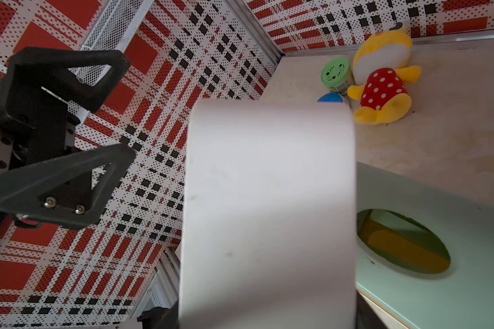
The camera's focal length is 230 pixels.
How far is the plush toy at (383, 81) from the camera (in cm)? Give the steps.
Actual size ≈ 17.0 cm
Edge pixels: (369, 37), (396, 120)
Size in the image = √((396 - 369)² + (120 - 37)²) = 87 px
Distance = focal length × actual size / size in the image = 230 × 17.0 / 87 = 44.9 cm
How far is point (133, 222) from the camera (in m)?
0.697
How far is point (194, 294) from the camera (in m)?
0.072
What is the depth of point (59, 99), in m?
0.215
